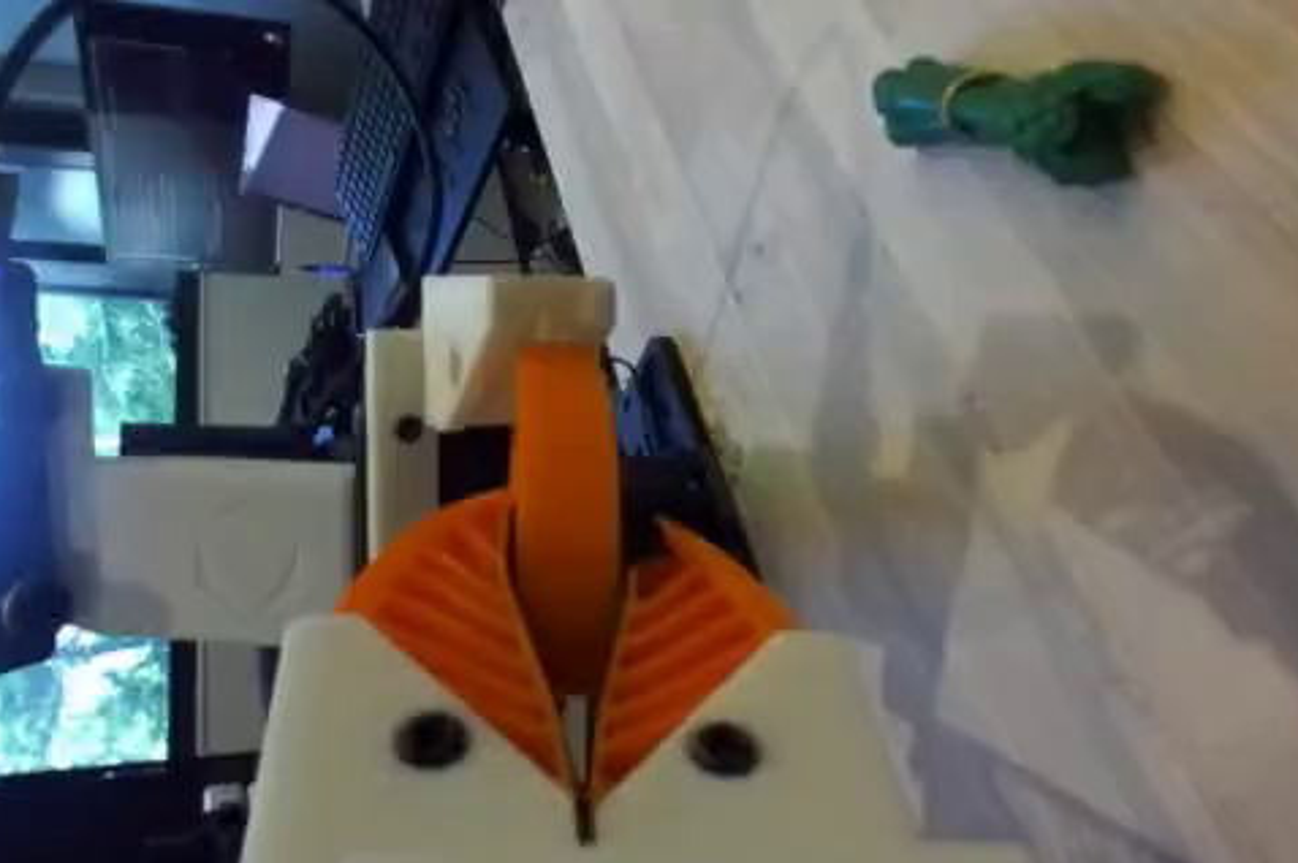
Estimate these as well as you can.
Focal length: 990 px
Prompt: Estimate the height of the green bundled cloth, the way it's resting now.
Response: About 0.030 m.

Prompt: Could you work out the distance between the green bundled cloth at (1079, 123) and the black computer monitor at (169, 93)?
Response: About 1.915 m.

